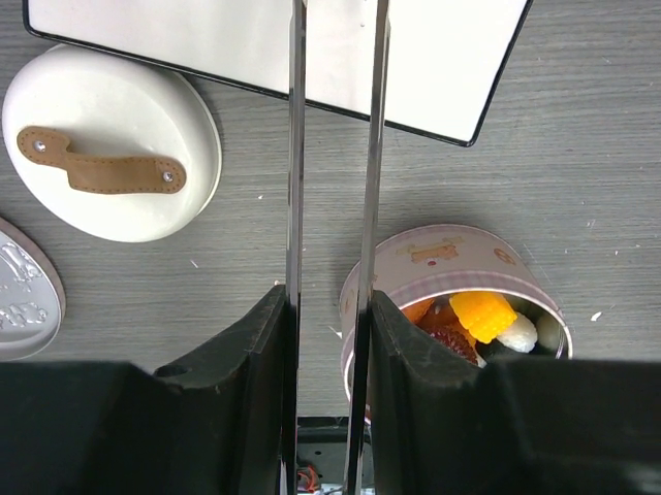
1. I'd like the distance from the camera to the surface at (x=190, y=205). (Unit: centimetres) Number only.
22.7
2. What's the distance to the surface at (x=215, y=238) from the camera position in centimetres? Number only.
26.3
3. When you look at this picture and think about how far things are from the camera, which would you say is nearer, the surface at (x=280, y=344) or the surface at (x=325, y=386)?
surface at (x=280, y=344)
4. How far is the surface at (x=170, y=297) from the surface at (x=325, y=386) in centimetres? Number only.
14.6
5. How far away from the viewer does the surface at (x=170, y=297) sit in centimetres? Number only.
28.9
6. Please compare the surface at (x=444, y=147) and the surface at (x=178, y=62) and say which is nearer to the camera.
surface at (x=178, y=62)
